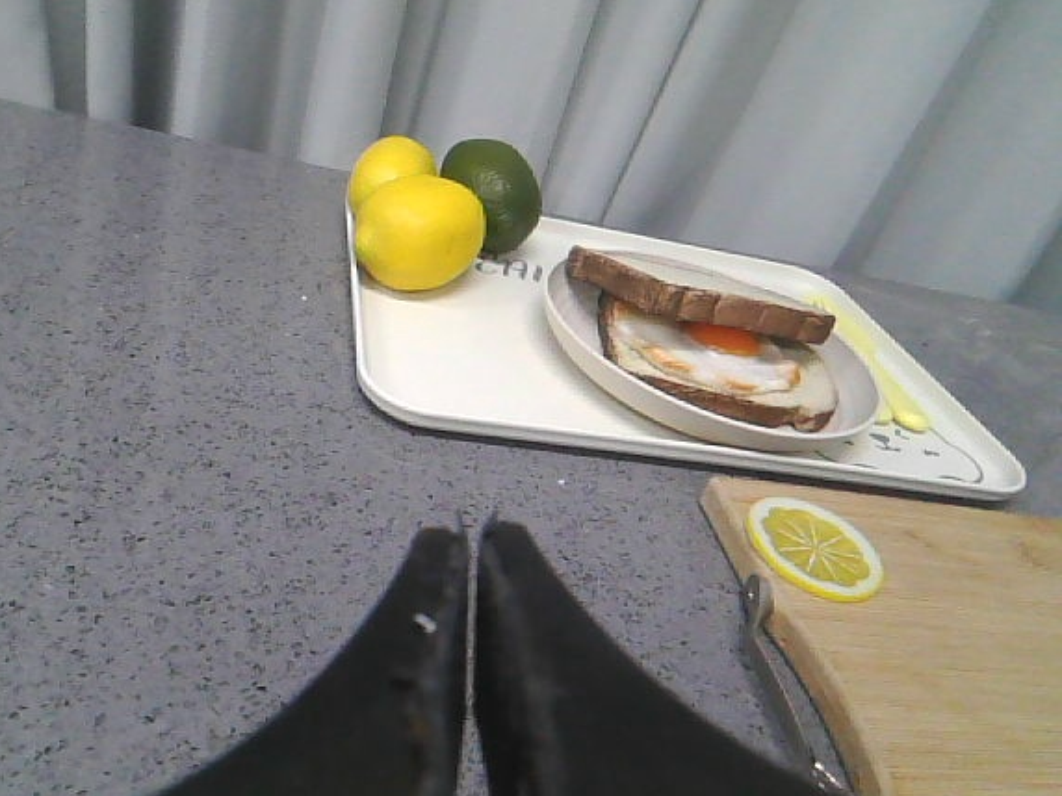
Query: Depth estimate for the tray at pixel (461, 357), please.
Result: I'd say 19.1 inches.
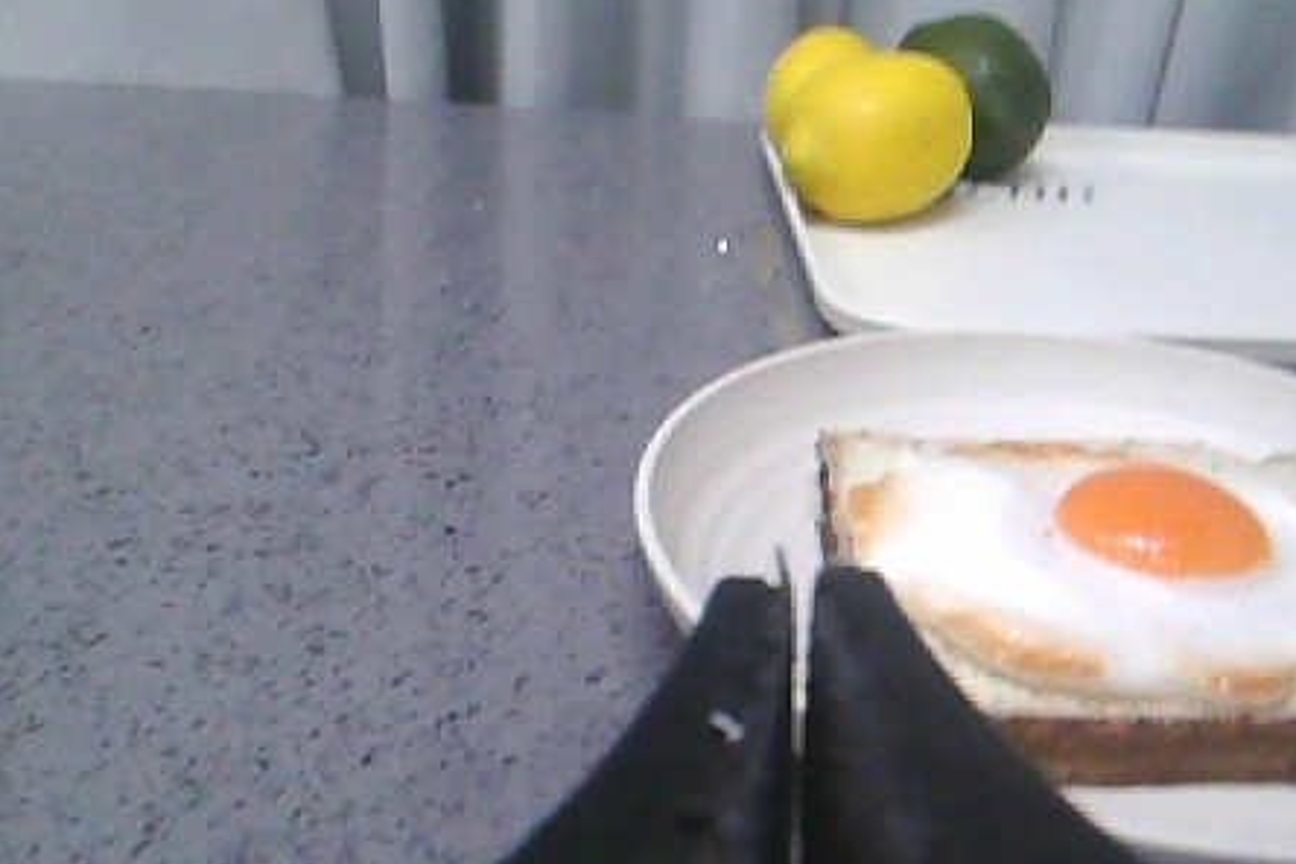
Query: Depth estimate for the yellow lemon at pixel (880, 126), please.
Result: I'd say 20.7 inches.
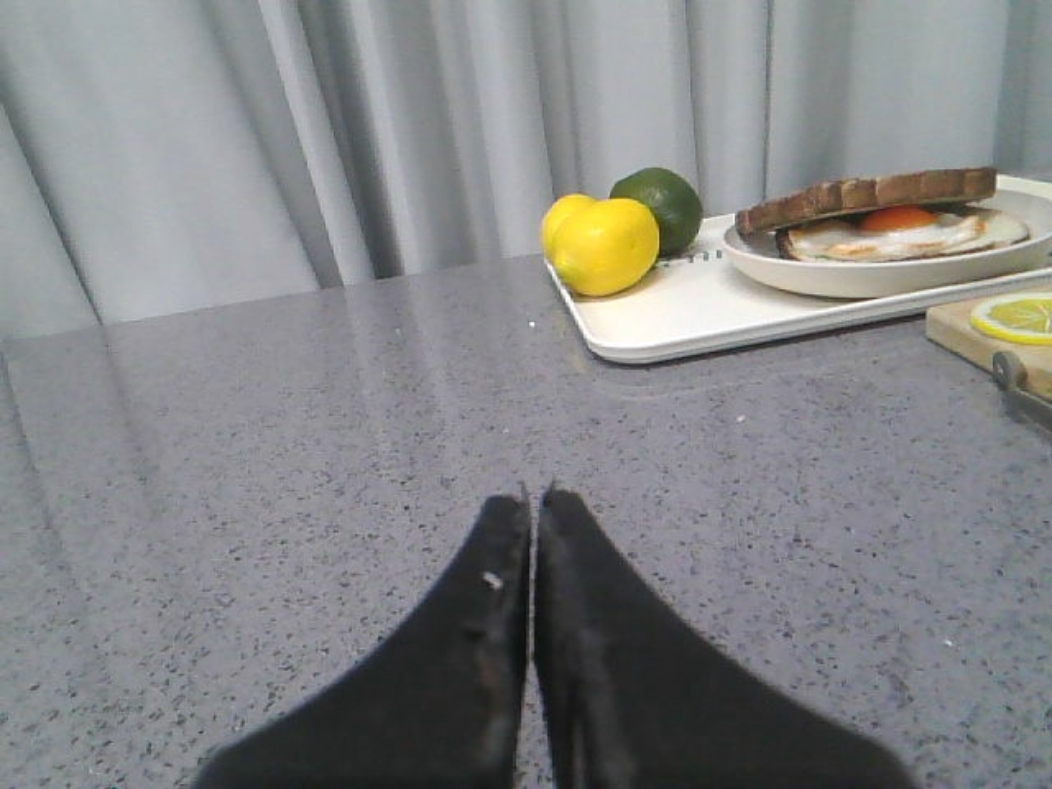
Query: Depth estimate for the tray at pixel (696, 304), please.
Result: I'd say 20.1 inches.
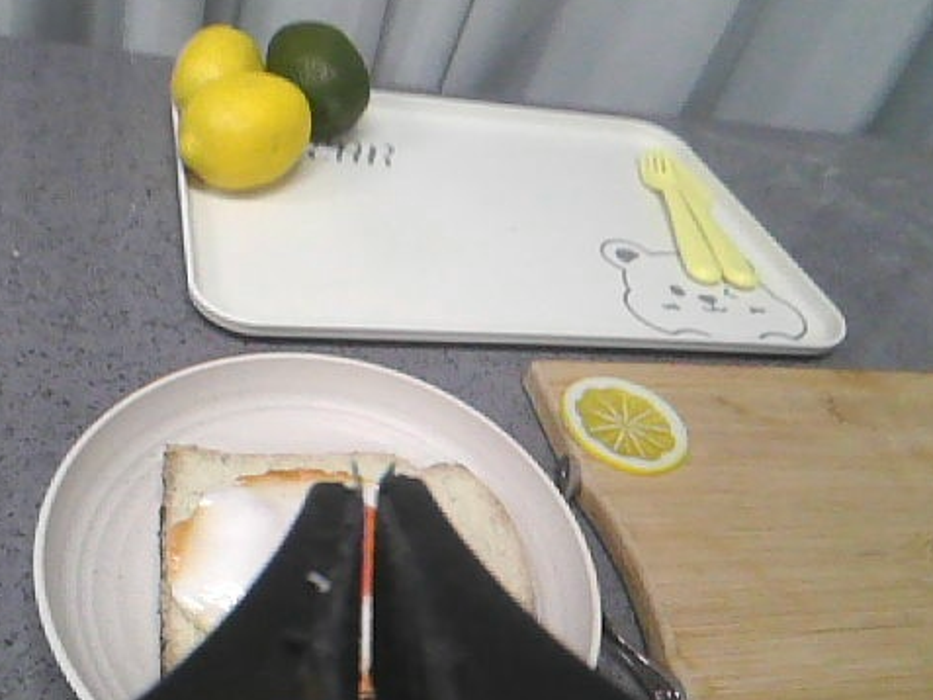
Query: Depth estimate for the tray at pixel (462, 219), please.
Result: I'd say 23.2 inches.
